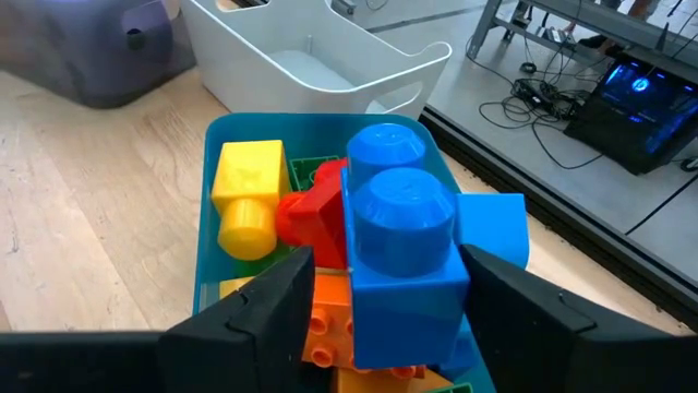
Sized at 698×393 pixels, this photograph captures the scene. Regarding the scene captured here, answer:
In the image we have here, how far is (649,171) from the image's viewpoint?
1884 millimetres

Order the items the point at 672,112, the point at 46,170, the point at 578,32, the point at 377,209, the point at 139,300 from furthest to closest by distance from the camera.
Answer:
the point at 578,32 > the point at 672,112 > the point at 46,170 > the point at 139,300 > the point at 377,209

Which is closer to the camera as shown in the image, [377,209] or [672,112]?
[377,209]

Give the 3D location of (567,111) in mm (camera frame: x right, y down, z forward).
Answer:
(1313, -525, 2114)

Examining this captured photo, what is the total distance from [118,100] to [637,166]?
230.0 centimetres

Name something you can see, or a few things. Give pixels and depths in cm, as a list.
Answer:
- big blue two-stud brick (398, 257): 8.6 cm
- teal bin (204, 286): 13.8 cm

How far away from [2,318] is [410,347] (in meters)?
0.196

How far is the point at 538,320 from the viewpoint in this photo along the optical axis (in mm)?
66

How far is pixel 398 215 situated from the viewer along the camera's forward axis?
0.274 ft

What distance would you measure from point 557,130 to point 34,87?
228.1 cm

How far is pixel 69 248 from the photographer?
196mm

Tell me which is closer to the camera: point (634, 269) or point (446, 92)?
point (634, 269)

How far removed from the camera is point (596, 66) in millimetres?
2247

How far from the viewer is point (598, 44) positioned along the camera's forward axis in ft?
7.128

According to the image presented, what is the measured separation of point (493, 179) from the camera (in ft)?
0.939

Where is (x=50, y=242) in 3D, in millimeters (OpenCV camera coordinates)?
(-169, 25, 196)

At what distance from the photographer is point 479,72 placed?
2.373 metres

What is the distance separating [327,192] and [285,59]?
26.8cm
